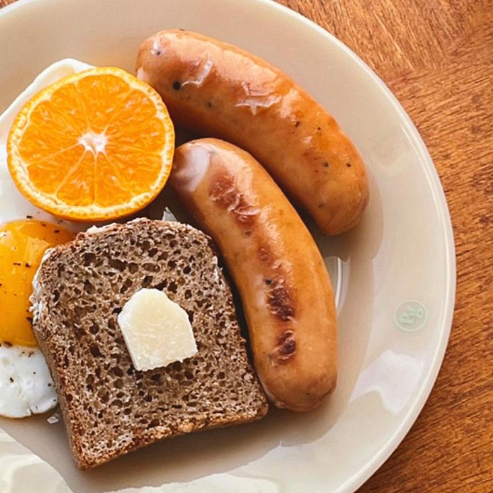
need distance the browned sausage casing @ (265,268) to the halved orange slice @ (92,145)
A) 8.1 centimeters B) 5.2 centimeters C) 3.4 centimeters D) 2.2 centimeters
A)
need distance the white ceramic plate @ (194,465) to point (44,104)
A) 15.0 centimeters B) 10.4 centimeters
A)
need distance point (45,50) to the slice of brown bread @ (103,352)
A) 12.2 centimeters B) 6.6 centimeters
A)
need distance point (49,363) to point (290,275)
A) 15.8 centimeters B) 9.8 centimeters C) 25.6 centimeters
B)
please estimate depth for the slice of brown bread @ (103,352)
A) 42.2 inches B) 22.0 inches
B)
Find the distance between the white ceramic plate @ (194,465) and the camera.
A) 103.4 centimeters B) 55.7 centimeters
B)
